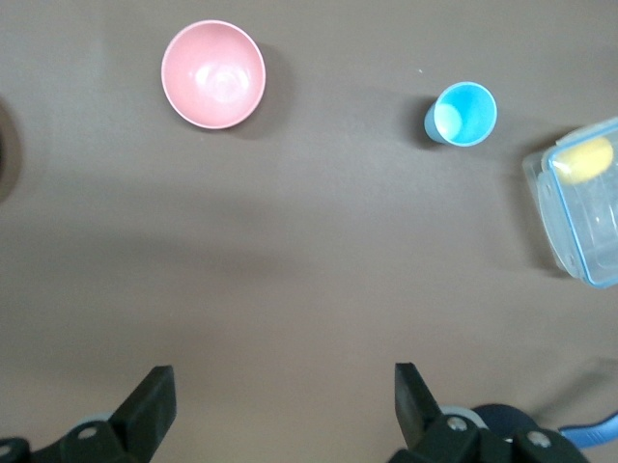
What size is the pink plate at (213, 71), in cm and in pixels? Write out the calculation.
True size ~ 13.6 cm
Edges: (213, 20), (213, 128)
Apparent size = 128 - 20 = 108 px
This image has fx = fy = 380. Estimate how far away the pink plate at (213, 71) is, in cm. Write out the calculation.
Distance from the camera = focal length * true size / apparent size = 380 * 13.6 / 108 = 47.9 cm
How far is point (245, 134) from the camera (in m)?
0.544
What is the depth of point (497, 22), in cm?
51.6
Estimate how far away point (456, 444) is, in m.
0.095
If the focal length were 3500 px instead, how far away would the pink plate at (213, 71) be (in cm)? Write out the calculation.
Distance from the camera = focal length * true size / apparent size = 3500 * 13.6 / 108 = 440.7 cm
